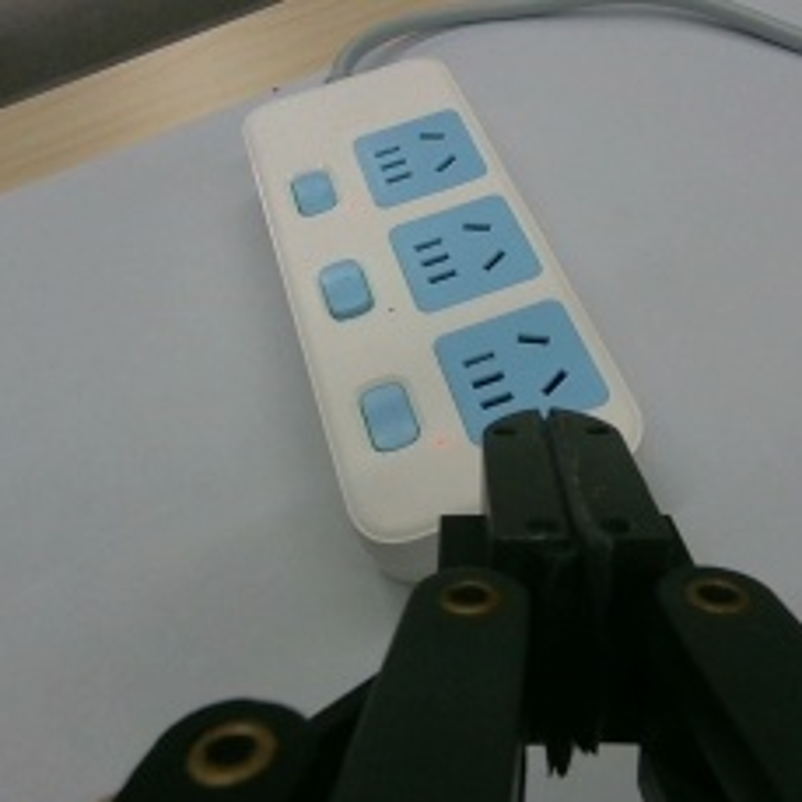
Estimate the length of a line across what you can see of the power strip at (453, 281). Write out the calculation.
Physical span ≈ 7.0 cm
Edge pixels: (310, 359), (541, 234)
Span in the image = √((541 − 310)² + (359 − 234)²) = 263 px
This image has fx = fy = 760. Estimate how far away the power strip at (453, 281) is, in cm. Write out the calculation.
Depth = focal length × physical span / span in the image = 760 × 7.0 / 263 = 20.2 cm
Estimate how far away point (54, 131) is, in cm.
33.9
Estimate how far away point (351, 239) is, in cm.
21.1
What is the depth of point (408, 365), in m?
0.19
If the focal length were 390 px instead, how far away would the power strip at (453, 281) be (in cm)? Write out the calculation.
Depth = focal length × physical span / span in the image = 390 × 7.0 / 263 = 10.4 cm
